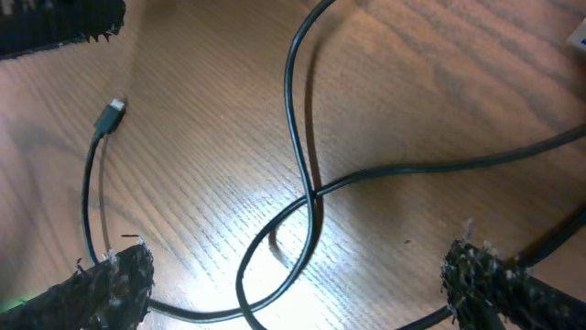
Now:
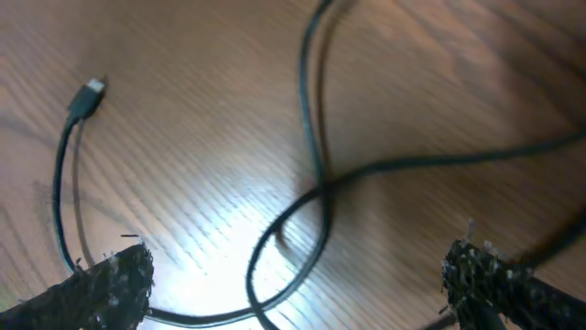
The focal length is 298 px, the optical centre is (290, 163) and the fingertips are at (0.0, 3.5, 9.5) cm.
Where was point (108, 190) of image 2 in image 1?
[127, 196]
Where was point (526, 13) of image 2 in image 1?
[506, 23]
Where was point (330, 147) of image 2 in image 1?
[318, 156]
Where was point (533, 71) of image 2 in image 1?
[512, 79]
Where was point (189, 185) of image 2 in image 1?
[194, 192]
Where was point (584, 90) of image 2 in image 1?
[564, 96]
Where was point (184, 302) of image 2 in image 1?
[189, 298]
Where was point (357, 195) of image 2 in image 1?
[342, 202]
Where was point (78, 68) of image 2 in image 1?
[104, 90]
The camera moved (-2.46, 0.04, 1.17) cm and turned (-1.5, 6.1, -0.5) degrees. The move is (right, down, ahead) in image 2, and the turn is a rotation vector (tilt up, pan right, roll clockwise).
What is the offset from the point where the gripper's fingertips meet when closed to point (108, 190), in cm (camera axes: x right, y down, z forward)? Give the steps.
Match in image 1: (127, 196)
Lens distortion: small
Corrected for the turn = (127, 196) rotated by (1.5, -6.1, 0.5) degrees = (83, 188)
Disparity in x = 83 - 108 = -25 px
Pixels from centre = 83 - 290 = -207 px
Depth = (focal length * move right - pixels from centre * move ahead) / disparity = (298 * (-2.46) - (-207) * 1.17) / (-25) = (-733.08 - (-242.19)) / (-25) = -490.89 / (-25) = 19.6 cm
Right of the camera = (x - centre x) * depth / focal length = (108 - 290) * 19.6 / 298 = -12.0 cm
Down from the camera = (y - centre y) * depth / focal length = (190 - 163) * 19.6 / 298 = 1.8 cm
From the fingertips = (right, down, depth) - fingertips = (-12.0, 1.8, 19.6) - (0.0, 3.5, 9.5) = (-12.0, -1.7, 10.1) cm
Would the fingertips close on that exact spot? no
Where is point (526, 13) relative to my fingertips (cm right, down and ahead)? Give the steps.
Match in image 1: (506, 23)
Lens distortion: small
Corrected for the turn = (506, 23) rotated by (1.5, -6.1, 0.5) degrees = (464, 25)
Disparity in x = 464 - 526 = -62 px
Pixels from centre = 464 - 290 = 174 px
Depth = (focal length * move right - pixels from centre * move ahead) / disparity = (298 * (-2.46) - 174 * 1.17) / (-62) = (-733.08 - 203.58) / (-62) = -936.66 / (-62) = 15.1 cm
Right of the camera ≈ 12.1 cm
Down from the camera ≈ -7.7 cm
From the fingertips = (right, down, depth) - fingertips = (12.1, -7.7, 15.1) - (0.0, 3.5, 9.5) = (12.1, -11.2, 5.6) cm
Would the fingertips close on that exact spot? no
